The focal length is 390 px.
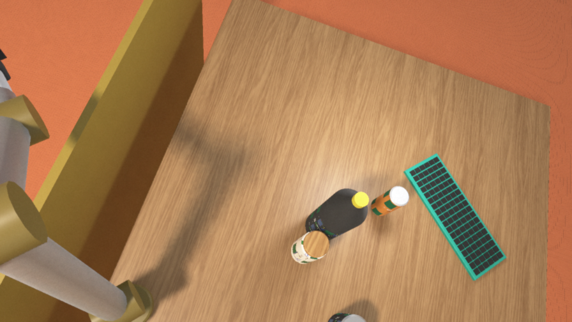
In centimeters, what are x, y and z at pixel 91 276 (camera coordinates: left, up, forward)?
(29.4, -17.5, 58.8)

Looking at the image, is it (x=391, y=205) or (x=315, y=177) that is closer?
(x=391, y=205)

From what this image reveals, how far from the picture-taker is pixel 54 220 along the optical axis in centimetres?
81.9

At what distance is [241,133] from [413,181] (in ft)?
1.721

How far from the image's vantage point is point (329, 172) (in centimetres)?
112.5

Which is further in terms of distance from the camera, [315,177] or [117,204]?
[117,204]

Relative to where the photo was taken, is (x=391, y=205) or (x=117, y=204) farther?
(x=117, y=204)

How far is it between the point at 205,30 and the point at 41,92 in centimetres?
85.2

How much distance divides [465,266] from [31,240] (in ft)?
3.480

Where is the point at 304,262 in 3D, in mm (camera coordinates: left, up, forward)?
(-46, -256, 981)

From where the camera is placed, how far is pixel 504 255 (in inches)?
44.19

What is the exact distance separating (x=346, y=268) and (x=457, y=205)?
394mm

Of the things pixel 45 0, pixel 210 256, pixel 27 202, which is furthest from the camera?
pixel 45 0

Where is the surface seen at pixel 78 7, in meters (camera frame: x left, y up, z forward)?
(1.067, 0.788, 2.001)

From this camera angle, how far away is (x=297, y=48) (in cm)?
124.8

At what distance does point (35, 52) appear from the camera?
1878mm

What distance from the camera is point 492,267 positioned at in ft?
3.621

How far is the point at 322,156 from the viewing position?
3.731 ft

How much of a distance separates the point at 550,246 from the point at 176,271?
1.984m

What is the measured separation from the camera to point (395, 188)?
997 mm

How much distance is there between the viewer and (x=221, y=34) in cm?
121.4

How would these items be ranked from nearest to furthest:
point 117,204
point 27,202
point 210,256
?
point 27,202
point 210,256
point 117,204

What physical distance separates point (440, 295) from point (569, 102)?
201.7cm
